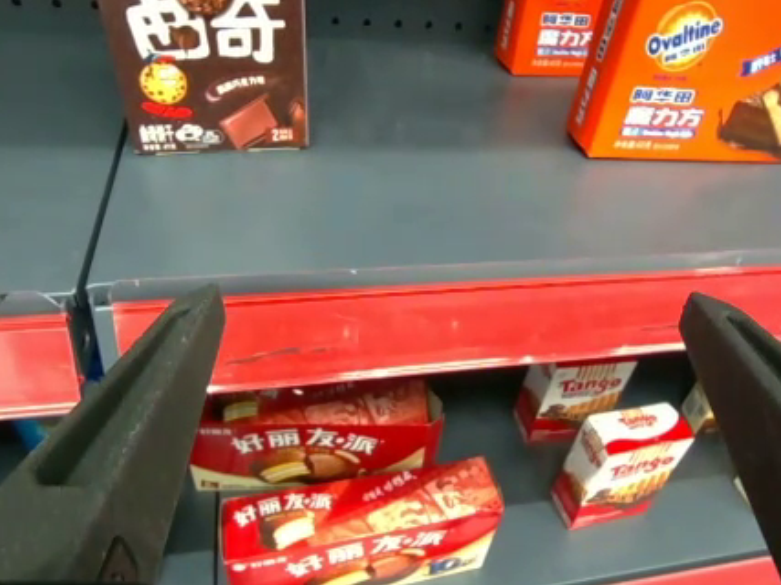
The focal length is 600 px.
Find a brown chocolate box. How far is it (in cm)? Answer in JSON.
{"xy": [207, 50], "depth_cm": 28.2}
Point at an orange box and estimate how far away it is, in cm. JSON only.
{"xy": [728, 77], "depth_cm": 32.4}
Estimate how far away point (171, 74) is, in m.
0.286
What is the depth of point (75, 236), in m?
0.257
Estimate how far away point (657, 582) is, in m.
0.593
